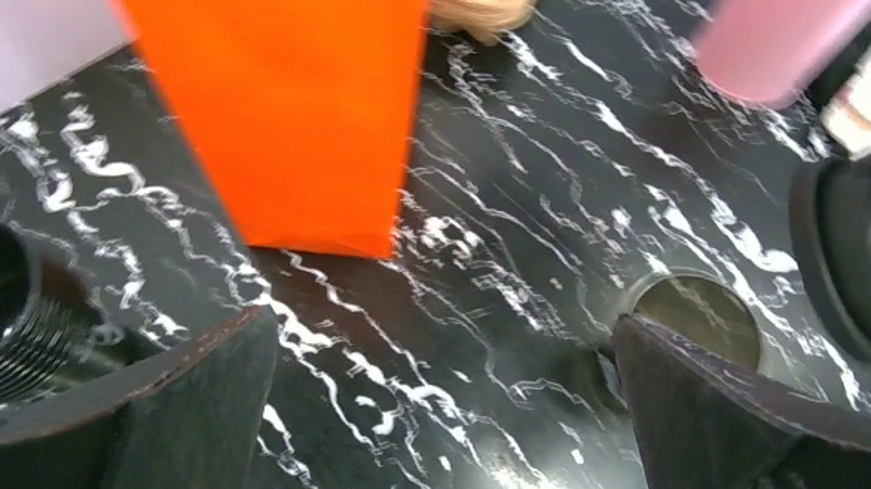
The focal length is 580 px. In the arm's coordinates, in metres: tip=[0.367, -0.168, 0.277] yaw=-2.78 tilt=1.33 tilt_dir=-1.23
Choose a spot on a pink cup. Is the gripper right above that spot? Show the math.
Pink cup: at (800, 0)
Spot straight below the gripper: (421, 457)
Offset right in the picture ~ 0.274 m
Offset up in the picture ~ 0.319 m
Picture right, in the arm's axes = (cos(yaw), sin(yaw)) = (cos(-2.78), sin(-2.78)) = (-0.935, -0.354)
Picture up, in the arm's axes = (-sin(yaw), cos(yaw)) = (0.354, -0.935)
Move = offset right * picture right + offset up * picture up = 0.274 * (-0.935, -0.354) + 0.319 * (0.354, -0.935) = (-0.143, -0.395) m
Target = tip + move = (0.367, -0.168) + (-0.143, -0.395) = (0.224, -0.563) m
Distance to move = sqrt((-0.143)**2 + (-0.395)**2) = 0.420 m
Lined up (within 0.02 m)? 0.420 >= 0.02, so no
